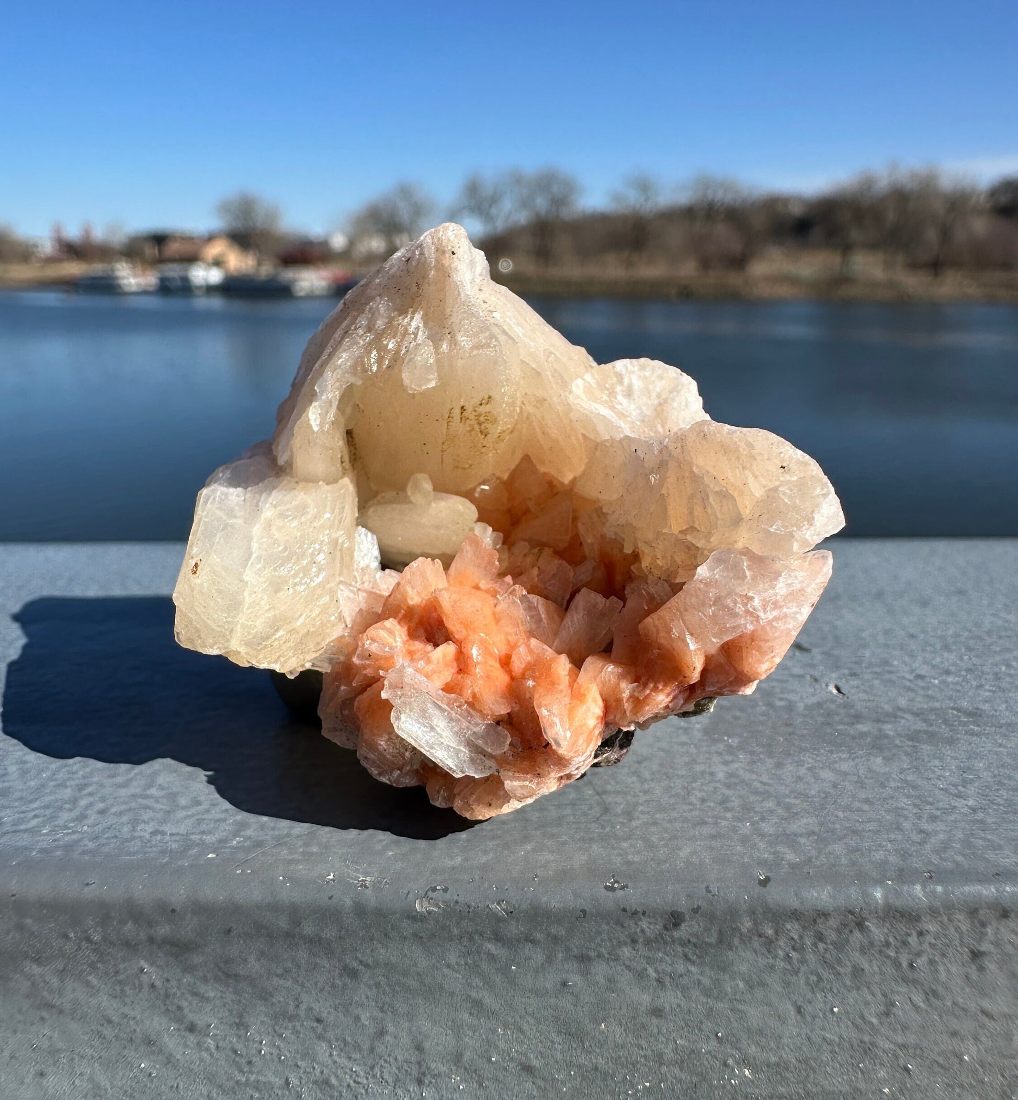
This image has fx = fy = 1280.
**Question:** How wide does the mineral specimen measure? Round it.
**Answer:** 6 centimeters

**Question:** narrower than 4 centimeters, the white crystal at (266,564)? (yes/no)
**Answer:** Yes

